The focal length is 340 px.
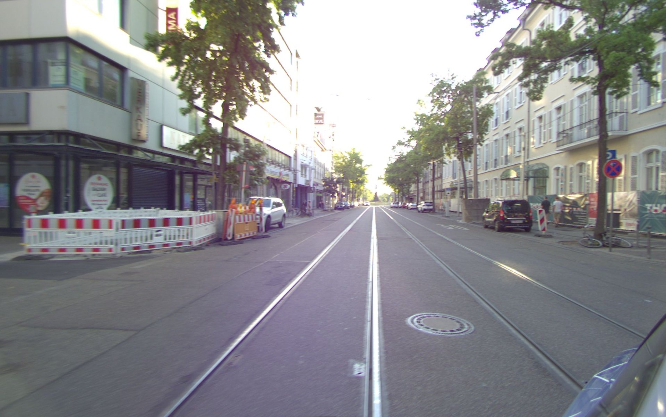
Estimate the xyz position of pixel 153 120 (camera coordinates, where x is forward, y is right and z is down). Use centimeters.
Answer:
(1622, -823, -381)

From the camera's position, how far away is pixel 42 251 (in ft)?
29.5

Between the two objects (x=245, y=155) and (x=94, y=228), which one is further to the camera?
(x=245, y=155)

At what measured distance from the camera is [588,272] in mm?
7409

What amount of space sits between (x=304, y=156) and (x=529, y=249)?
42331mm

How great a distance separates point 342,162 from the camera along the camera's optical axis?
67.0m

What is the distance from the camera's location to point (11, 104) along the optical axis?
1176cm

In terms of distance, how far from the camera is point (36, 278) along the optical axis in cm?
663

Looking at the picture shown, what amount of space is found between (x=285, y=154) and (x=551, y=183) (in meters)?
26.5

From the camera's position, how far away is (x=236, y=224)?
41.8ft

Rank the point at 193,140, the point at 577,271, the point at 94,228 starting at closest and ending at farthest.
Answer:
the point at 577,271
the point at 94,228
the point at 193,140

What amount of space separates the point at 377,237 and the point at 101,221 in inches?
369

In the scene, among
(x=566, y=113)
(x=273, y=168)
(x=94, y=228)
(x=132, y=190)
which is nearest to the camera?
(x=94, y=228)

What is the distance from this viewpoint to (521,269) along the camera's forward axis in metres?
7.76

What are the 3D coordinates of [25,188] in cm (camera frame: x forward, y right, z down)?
(1240, -1092, -57)

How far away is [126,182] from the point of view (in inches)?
594

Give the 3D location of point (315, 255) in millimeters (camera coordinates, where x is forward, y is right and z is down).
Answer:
(9333, -358, 1330)

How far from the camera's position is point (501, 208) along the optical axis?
19135mm

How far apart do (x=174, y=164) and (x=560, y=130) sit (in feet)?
75.9

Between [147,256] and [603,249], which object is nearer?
[147,256]

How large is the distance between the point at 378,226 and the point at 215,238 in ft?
33.6

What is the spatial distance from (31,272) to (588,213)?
78.6 feet

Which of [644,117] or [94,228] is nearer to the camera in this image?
[94,228]
